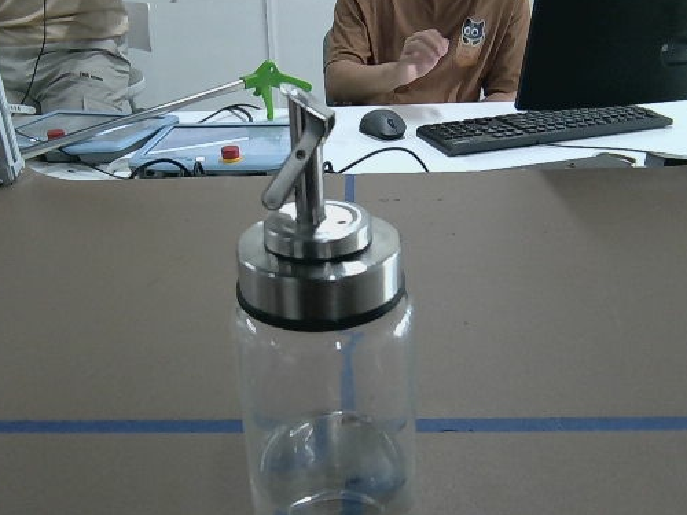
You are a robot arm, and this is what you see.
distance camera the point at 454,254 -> About 541 mm
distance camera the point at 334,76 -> About 1473 mm
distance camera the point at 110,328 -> About 448 mm
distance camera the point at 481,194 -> About 657 mm
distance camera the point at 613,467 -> About 332 mm
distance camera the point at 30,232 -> About 592 mm
